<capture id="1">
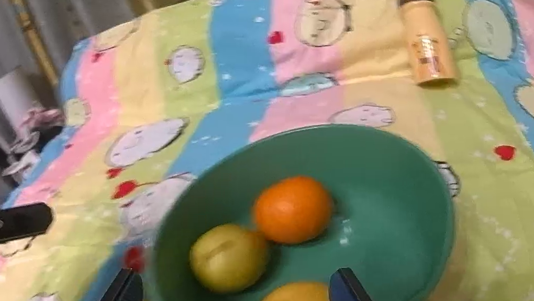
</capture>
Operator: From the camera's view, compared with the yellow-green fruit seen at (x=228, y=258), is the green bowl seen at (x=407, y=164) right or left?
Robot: right
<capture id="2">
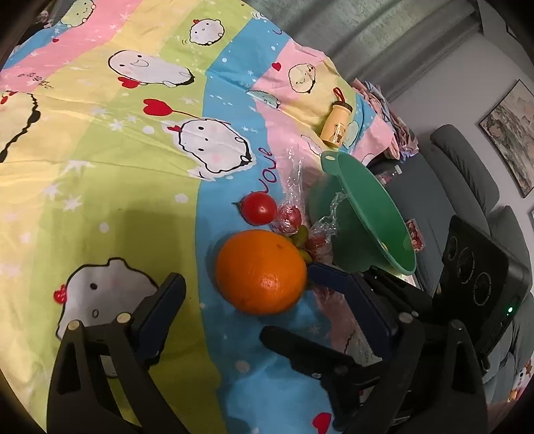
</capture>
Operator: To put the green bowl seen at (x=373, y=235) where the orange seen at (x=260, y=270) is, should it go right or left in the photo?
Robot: left
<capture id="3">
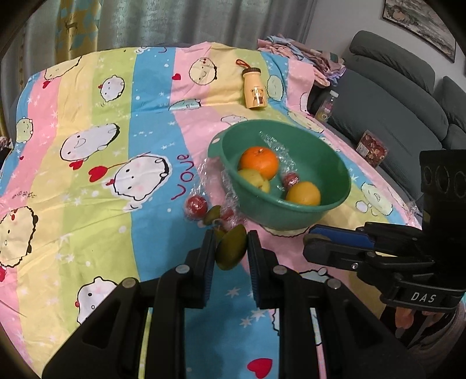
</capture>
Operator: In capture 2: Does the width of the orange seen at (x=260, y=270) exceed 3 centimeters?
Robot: yes
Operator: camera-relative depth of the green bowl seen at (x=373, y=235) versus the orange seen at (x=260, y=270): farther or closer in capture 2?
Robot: farther
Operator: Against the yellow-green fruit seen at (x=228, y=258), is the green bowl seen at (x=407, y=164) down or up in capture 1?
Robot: up
